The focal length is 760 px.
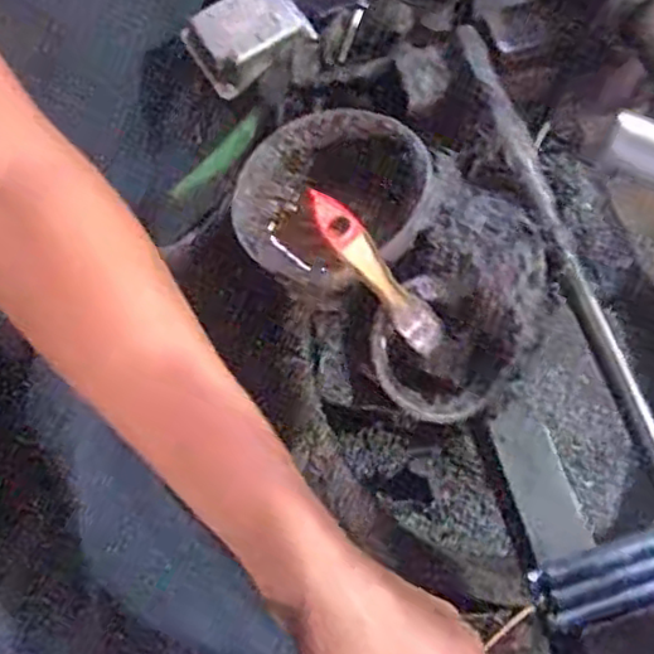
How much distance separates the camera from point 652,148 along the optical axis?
236 mm

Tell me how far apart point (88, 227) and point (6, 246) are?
3.8 centimetres

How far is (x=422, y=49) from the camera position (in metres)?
0.502

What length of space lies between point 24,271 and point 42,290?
12 mm

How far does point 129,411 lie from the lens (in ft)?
1.162

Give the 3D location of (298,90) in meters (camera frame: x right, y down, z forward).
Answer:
(-0.021, -0.170, 0.535)

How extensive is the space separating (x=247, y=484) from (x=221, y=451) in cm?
1.8

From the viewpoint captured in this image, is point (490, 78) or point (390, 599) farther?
point (490, 78)

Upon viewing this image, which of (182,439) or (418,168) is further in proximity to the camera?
(418,168)

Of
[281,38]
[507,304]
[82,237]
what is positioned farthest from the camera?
[281,38]

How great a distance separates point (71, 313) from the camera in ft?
1.131

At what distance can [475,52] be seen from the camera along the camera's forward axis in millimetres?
487

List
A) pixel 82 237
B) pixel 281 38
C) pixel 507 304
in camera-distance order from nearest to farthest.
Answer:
pixel 82 237 → pixel 507 304 → pixel 281 38

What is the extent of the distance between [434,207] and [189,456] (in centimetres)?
22.7

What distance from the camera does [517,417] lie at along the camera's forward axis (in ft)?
1.658

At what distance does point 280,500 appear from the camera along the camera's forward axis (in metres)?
0.334

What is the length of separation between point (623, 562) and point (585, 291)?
16.3 cm

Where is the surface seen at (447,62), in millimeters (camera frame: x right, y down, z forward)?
(79, -174, 493)

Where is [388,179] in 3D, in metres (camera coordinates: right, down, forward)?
(0.040, -0.096, 0.491)

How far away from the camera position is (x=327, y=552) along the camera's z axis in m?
0.337

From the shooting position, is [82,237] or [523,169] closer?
[82,237]

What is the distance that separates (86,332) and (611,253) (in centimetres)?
40.1

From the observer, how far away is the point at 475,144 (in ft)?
1.547
